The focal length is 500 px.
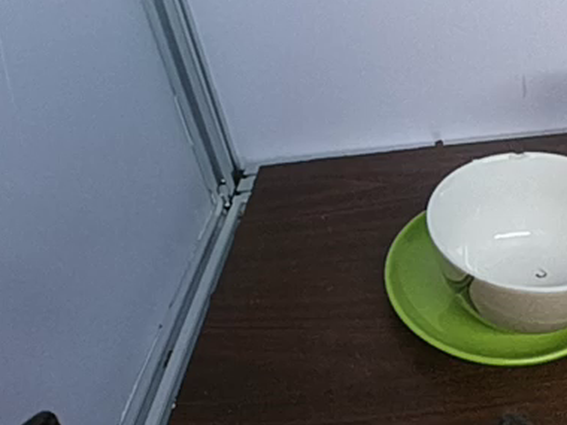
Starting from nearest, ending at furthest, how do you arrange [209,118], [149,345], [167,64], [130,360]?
[130,360], [149,345], [167,64], [209,118]

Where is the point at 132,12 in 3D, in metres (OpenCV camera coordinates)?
(-0.128, -0.168, 0.387)

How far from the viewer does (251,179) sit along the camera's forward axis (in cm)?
49.2

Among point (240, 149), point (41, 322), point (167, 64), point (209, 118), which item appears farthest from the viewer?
point (240, 149)

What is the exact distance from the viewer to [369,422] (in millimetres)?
244

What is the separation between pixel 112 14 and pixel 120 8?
1.3 centimetres

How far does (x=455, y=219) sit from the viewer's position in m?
0.280

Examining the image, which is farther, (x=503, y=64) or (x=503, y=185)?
(x=503, y=64)

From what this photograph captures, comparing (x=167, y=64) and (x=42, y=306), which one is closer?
(x=42, y=306)

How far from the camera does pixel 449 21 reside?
412 mm

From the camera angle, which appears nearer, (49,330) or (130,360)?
(49,330)

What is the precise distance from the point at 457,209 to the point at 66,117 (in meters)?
0.249

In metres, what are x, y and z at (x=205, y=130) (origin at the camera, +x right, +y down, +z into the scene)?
(-0.078, -0.082, 0.491)

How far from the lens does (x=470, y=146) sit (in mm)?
447

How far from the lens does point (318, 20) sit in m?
0.433

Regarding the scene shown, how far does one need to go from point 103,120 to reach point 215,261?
0.460ft

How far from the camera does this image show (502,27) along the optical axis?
0.406 meters

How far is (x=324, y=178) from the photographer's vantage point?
0.451 meters

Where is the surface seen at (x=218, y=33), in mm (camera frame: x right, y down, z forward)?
(-62, -170, 454)

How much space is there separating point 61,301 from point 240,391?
0.389 feet

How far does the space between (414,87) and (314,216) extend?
165mm

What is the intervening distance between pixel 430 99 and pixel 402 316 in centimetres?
25.9

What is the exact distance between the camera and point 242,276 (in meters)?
0.365
